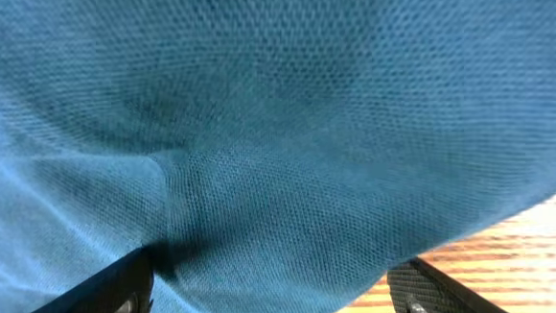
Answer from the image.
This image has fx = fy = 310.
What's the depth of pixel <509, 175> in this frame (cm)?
7.1cm.
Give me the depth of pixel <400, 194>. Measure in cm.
8.0cm.
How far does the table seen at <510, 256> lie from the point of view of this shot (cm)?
9.1cm.
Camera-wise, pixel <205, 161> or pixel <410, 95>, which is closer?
Pixel <410, 95>.
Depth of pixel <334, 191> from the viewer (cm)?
8.4cm.
